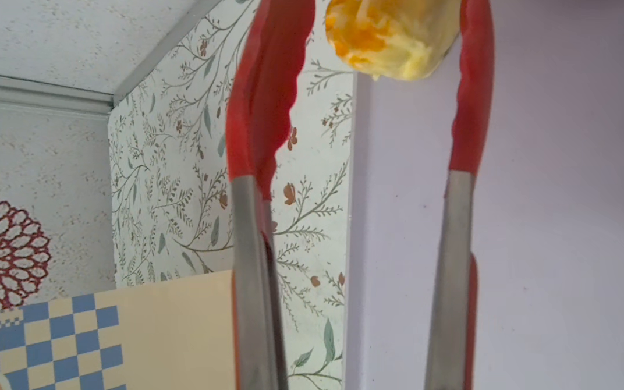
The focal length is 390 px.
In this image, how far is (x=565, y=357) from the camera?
0.146 meters

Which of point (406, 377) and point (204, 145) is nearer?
point (406, 377)

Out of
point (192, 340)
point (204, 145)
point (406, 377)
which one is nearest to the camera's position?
point (406, 377)

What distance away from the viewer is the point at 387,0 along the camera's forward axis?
166 mm

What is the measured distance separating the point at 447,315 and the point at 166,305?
24.0cm

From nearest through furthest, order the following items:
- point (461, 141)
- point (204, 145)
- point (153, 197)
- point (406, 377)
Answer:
point (461, 141) < point (406, 377) < point (204, 145) < point (153, 197)

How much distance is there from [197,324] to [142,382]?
0.046 m

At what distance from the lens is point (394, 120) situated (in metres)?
0.213

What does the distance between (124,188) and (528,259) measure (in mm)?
600

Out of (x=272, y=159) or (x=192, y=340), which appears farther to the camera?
(x=192, y=340)

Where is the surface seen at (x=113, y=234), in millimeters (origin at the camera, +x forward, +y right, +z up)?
(680, -322, -62)

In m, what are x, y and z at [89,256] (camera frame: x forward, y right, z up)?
(0.723, -0.381, -0.103)

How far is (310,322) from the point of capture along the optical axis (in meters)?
0.279

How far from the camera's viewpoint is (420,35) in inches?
6.56

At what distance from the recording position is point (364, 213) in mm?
230

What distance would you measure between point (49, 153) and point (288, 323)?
0.602 m

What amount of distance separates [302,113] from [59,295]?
0.615 meters

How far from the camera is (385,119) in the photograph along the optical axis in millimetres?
219

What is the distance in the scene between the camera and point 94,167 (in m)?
0.744

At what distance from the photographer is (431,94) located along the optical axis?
7.69 inches

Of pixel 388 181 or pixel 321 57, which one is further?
pixel 321 57

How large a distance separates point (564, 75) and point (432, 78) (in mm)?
63

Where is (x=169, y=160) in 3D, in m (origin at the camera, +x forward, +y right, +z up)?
(0.485, -0.166, 0.037)
